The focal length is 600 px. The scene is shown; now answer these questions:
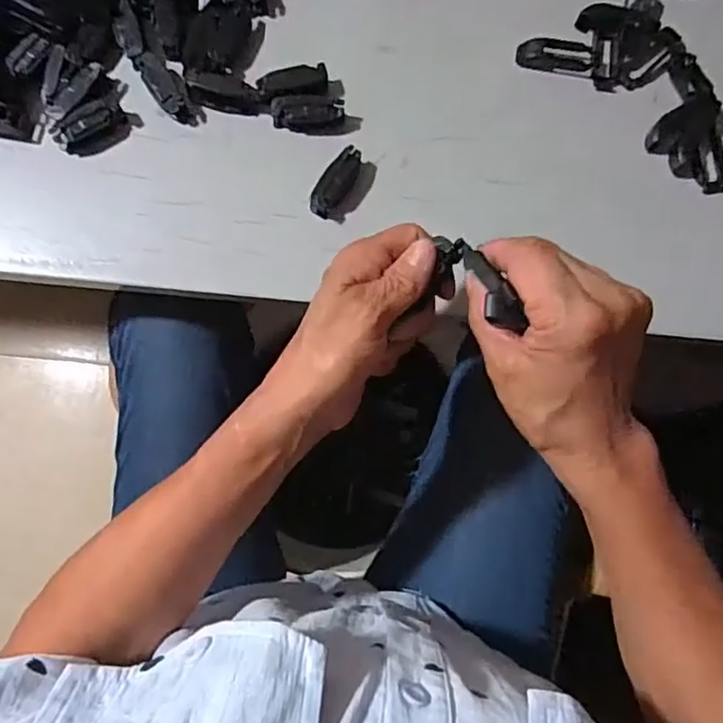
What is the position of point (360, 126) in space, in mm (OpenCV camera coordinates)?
(-1, -163, 416)

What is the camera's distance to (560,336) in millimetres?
260

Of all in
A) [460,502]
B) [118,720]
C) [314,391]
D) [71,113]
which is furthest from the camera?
[460,502]

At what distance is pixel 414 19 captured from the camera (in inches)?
17.15

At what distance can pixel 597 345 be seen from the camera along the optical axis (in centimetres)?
26.3

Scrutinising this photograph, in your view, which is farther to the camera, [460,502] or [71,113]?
[460,502]

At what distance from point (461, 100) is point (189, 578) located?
35.7 centimetres

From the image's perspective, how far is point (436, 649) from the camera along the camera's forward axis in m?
0.30

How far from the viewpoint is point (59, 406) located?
92.0cm

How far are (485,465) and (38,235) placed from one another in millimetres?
358

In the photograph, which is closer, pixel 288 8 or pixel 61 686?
pixel 61 686

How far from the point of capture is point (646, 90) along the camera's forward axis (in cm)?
43.0

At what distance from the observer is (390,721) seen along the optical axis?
0.773ft

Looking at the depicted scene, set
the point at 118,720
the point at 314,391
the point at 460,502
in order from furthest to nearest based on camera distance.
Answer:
the point at 460,502, the point at 314,391, the point at 118,720

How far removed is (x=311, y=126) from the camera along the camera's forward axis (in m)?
0.41

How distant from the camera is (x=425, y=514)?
18.93 inches

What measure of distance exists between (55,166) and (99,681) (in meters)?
0.33

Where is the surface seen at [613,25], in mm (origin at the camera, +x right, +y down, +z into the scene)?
(179, -239, 431)

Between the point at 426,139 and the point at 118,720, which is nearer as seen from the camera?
the point at 118,720

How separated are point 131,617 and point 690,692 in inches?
11.13

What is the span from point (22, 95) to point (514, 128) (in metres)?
0.34

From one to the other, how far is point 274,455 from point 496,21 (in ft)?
1.15

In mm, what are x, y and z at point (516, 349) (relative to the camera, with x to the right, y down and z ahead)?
(72, -6, 284)
